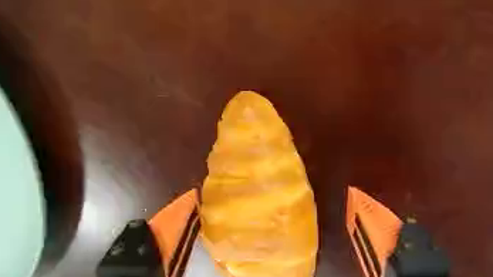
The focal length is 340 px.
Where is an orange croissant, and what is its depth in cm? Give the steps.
Position in the image: (257, 210)
Edge pixels: (201, 208), (314, 208)
Size in the image = 314 - 201 = 113 px
Physical size: about 5.9 cm
Distance from the camera = focal length * physical size / size in the image = 340 * 5.9 / 113 = 17.8 cm
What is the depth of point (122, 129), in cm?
21.9
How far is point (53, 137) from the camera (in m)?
0.235
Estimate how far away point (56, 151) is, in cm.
23.7
